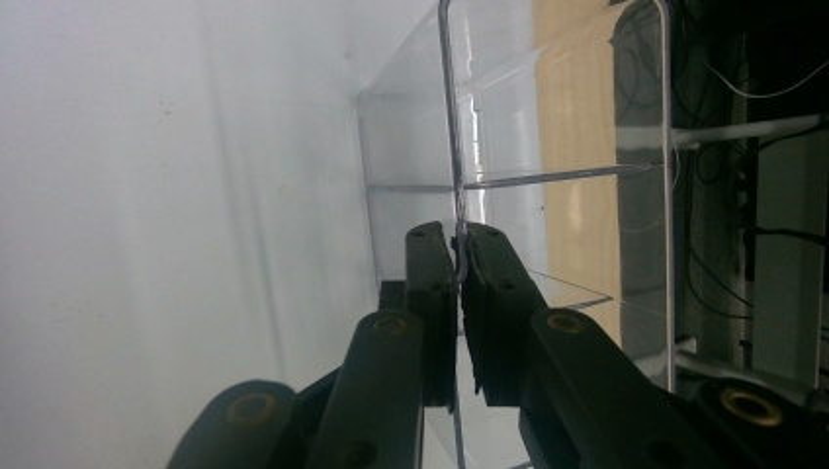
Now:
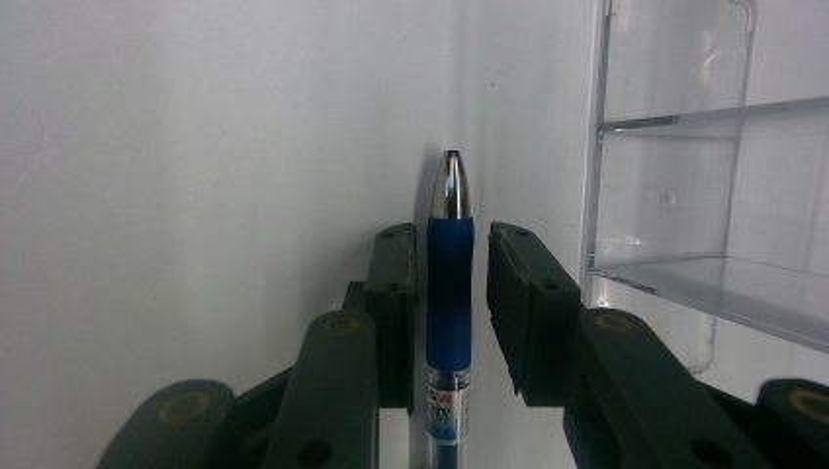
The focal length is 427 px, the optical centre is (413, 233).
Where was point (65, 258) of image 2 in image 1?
out of view
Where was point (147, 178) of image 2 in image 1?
out of view
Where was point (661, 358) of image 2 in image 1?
on the gripper
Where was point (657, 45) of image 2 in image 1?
[22, 186]
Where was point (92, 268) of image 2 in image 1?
out of view
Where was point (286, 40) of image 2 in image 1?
out of view
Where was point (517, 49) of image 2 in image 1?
out of view
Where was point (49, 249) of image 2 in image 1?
out of view
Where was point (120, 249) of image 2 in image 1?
out of view
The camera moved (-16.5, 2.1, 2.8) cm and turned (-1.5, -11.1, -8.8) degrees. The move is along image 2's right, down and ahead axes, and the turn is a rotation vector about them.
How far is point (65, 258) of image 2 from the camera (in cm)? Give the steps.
In image 1: out of view, so can't triangulate
Estimated depth ≈ 8.8 cm
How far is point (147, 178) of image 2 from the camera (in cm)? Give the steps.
In image 1: out of view, so can't triangulate
Estimated depth ≈ 9.1 cm
